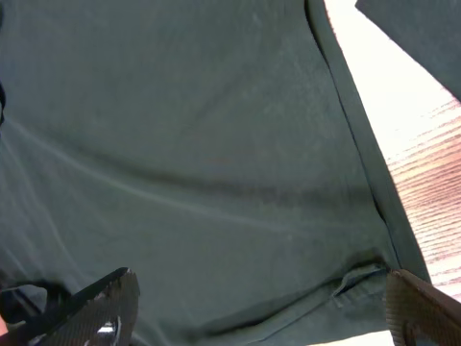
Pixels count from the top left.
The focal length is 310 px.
[request] From the wrist camera view, how far is the black garment seen at (179, 163) from the fingertips (millimeters)?
[reply] roughly 203mm
